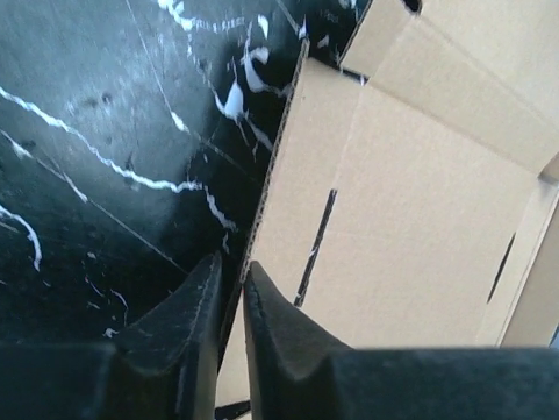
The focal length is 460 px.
The spot at pixel (348, 253) appears at a camera distance of 20 centimeters.
In camera coordinates, the spot at pixel (43, 257) has a depth of 11 centimeters.
By my estimate, the spot at pixel (309, 260) is 18 centimeters from the camera.
